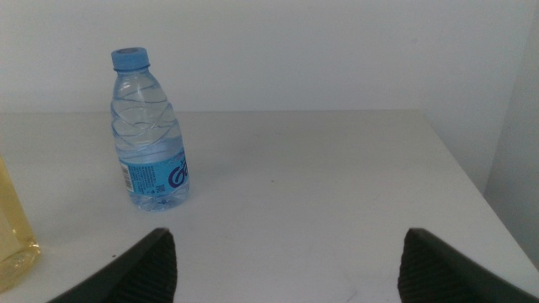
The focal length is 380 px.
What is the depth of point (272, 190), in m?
0.435
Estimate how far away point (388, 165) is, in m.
0.480
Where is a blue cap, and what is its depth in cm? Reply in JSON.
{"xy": [130, 58], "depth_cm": 33.8}
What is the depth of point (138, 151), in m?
0.369
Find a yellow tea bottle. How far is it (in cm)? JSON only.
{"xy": [19, 248], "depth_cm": 32.8}
